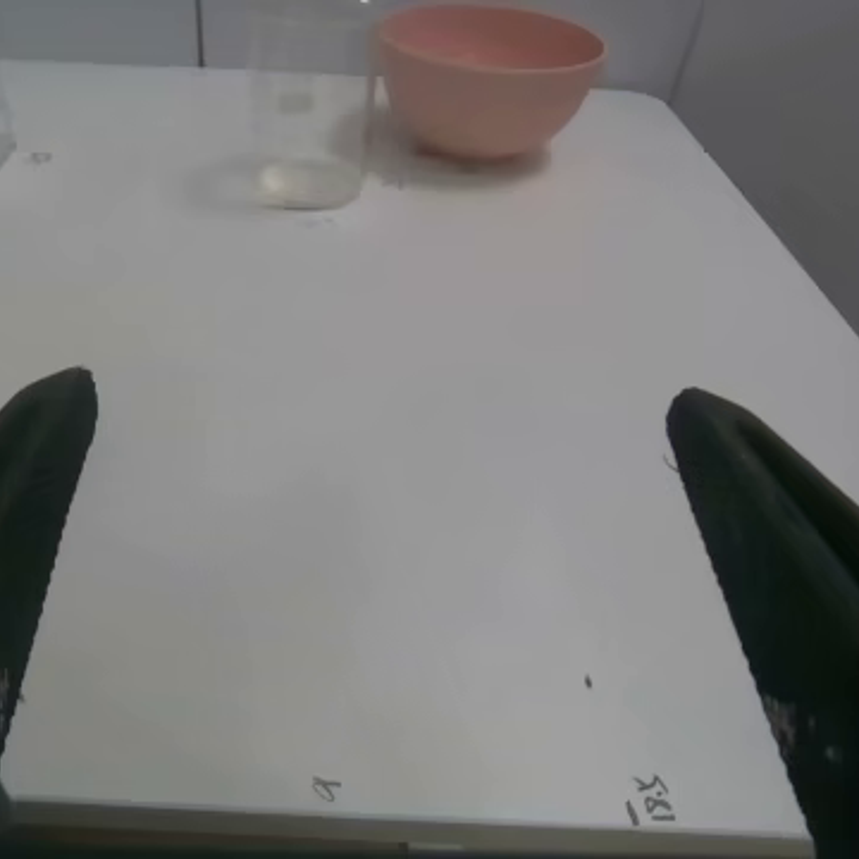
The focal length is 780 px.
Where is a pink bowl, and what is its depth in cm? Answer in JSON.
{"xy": [461, 91], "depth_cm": 46.1}
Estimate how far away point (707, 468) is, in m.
0.109
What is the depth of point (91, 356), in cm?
35.8
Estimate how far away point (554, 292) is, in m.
0.411
